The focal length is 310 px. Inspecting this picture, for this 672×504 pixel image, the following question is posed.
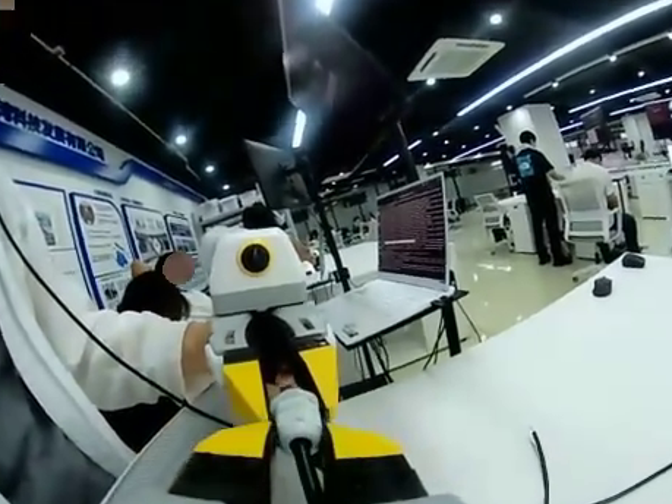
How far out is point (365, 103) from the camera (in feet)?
1.929

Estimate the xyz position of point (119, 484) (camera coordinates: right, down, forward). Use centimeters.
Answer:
(-15.7, 16.8, 13.6)

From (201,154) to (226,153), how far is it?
0.390 m

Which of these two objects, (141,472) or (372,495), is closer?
(372,495)

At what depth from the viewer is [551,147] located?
178.02 inches

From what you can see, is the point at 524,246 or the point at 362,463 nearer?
the point at 362,463

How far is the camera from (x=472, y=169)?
5392 millimetres

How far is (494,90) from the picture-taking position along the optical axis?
4023 millimetres

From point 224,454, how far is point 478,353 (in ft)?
2.120

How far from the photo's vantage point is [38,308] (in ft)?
0.715

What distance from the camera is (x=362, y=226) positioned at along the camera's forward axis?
4.793 meters

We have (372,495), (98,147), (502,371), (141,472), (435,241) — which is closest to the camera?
(372,495)

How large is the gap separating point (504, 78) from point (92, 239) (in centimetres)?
540.1

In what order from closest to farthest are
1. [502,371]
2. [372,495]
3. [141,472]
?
[372,495], [141,472], [502,371]

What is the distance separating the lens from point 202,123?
318.4 centimetres

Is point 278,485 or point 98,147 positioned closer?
point 278,485

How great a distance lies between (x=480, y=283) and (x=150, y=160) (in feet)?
13.073

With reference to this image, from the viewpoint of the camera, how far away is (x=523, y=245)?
11.660 ft

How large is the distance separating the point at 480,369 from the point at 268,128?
3992 millimetres

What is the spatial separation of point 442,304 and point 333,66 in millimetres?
537

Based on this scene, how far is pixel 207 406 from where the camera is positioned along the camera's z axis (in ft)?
0.915

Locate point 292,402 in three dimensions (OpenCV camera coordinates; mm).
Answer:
(-18, 64, 121)

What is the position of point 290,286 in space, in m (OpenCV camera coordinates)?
(-0.036, 0.027, 0.242)
